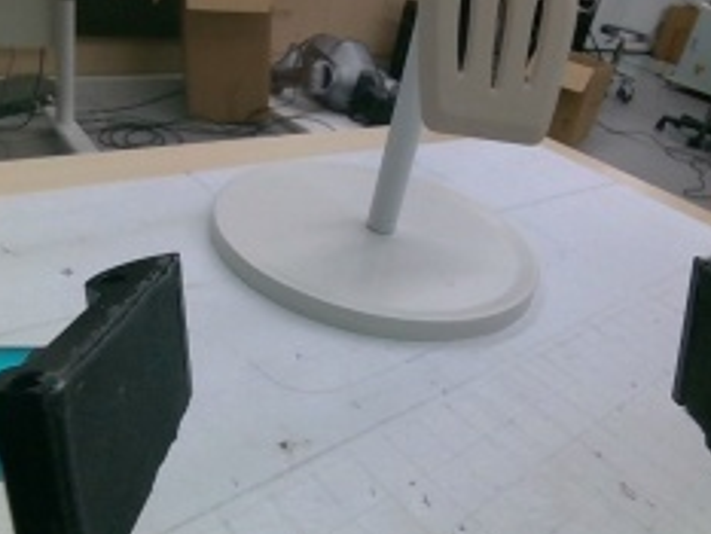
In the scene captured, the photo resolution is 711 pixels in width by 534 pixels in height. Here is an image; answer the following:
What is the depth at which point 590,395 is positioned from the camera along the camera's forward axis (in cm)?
33.4

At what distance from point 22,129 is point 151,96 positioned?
584 mm

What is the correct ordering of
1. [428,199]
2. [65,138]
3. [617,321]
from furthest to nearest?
[65,138], [428,199], [617,321]

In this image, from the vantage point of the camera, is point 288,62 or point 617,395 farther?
point 288,62

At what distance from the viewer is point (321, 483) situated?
253 mm

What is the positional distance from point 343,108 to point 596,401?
2.450 metres

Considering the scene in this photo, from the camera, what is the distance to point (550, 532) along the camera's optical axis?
0.832 ft

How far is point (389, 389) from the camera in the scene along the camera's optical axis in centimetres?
30.9

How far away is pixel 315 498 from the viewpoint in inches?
9.70

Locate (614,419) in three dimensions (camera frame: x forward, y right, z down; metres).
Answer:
(0.321, 0.127, 0.075)

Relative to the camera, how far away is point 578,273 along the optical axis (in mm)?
453

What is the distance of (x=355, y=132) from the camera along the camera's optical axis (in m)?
0.638

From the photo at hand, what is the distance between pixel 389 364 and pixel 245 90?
2227 mm

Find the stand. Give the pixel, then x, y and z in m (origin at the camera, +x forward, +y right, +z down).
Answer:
(379, 254), at (0.398, 0.015, -0.007)

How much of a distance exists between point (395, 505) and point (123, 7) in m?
2.659

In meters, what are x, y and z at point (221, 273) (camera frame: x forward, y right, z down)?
(0.368, -0.074, 0.003)

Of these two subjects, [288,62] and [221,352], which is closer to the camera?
[221,352]

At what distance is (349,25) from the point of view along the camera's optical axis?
10.246ft
